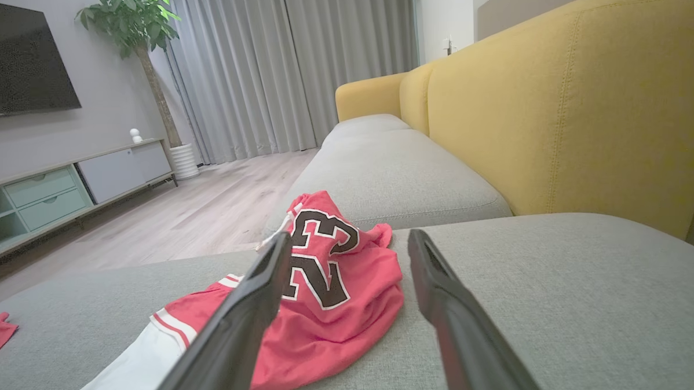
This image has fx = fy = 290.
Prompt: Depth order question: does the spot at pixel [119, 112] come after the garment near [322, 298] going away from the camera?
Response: Yes

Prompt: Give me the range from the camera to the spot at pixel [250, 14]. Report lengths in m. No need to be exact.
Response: Approximately 3.3 meters

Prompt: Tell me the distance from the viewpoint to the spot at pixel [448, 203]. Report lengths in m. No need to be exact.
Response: Approximately 0.6 meters

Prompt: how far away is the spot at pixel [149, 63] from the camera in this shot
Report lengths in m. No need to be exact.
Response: Approximately 2.9 meters

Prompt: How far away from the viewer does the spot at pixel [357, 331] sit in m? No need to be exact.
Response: Approximately 0.2 meters

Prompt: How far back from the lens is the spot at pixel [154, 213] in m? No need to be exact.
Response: Approximately 2.1 meters

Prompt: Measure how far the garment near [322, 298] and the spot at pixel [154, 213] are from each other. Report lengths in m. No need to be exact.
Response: Approximately 2.4 meters

